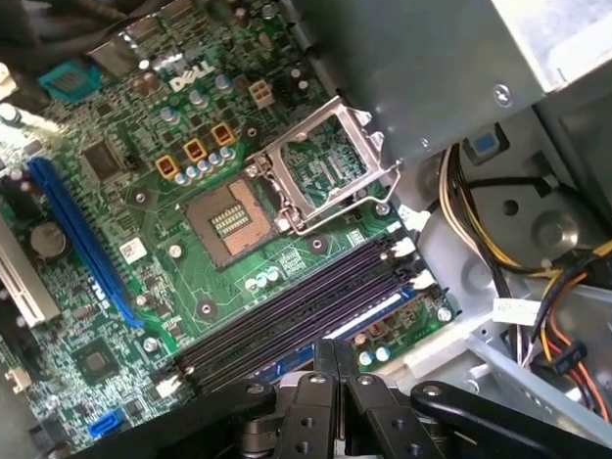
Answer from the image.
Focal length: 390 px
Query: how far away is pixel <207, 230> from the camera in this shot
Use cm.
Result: 22.3
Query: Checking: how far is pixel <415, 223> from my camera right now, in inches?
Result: 8.9
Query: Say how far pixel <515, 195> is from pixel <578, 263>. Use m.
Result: 0.072
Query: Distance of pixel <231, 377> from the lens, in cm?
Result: 21.8
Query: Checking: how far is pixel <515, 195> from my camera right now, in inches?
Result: 9.3
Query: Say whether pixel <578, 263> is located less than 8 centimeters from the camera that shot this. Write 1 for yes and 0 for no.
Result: 0
